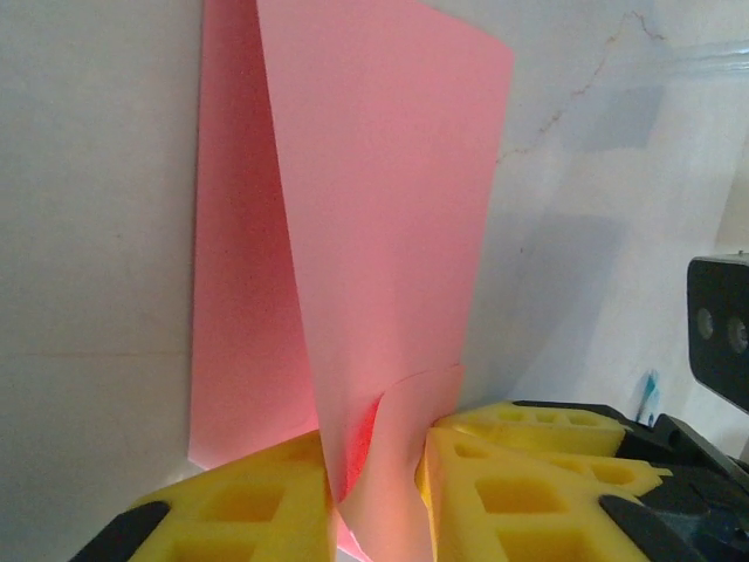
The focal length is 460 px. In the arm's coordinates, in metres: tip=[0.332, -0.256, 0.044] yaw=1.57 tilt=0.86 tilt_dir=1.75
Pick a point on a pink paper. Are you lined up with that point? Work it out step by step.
Pink paper: at (253, 403)
Where the gripper would land if lowered straight down: (340, 428)
Gap right in the image ≈ -0.014 m
Gap up in the image ≈ 0.009 m
Image right, in the arm's axes = (cos(yaw), sin(yaw)) = (cos(1.57), sin(1.57)) = (0.001, 1.000)
Image up, in the arm's axes = (-sin(yaw), cos(yaw)) = (-1.000, 0.001)
Move = gap right × image right + gap up × image up = -0.014 × (0.001, 1.000) + 0.009 × (-1.000, 0.001) = (-0.009, -0.014) m
Goal = tip + move = (0.332, -0.256) + (-0.009, -0.014) = (0.323, -0.270) m
Length of the move = √((-0.009)² + (-0.014)²) = 0.017 m
Lined up (within 0.02 m)? 0.017 < 0.02, so yes
